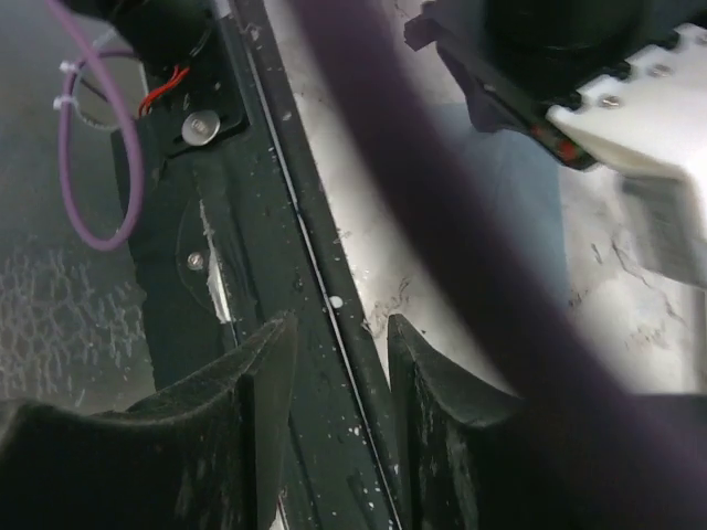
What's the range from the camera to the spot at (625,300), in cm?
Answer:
About 23.4 centimeters from the camera.
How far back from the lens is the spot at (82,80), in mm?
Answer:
Looks like 367 millimeters.
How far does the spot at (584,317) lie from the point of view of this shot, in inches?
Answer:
The camera is 9.3 inches from the spot at (584,317).
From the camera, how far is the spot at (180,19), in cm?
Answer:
Around 31.0 centimeters.
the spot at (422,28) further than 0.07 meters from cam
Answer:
yes
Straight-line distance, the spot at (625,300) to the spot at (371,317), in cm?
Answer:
I get 14.1 centimeters.
